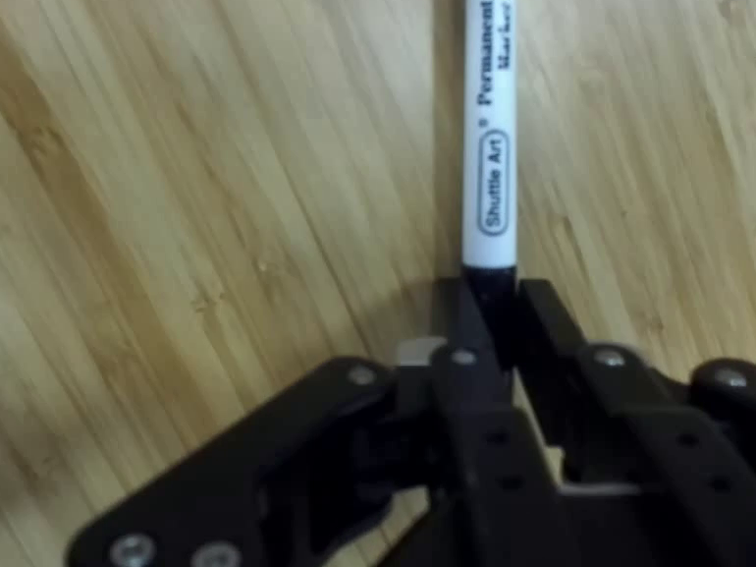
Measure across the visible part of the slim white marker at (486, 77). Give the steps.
Actual size: about 1.1 cm
Opposite edges: (464, 77), (515, 77)
Size in pixels = 515 - 464 = 51 px
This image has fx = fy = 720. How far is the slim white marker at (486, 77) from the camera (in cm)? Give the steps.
Depth = focal length * actual size / size in pixels = 720 * 1.1 / 51 = 15.5 cm
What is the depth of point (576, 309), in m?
0.188
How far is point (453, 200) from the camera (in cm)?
17.3
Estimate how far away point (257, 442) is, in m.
0.103
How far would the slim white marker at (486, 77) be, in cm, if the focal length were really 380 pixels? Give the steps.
Depth = focal length * actual size / size in pixels = 380 * 1.1 / 51 = 8.2 cm
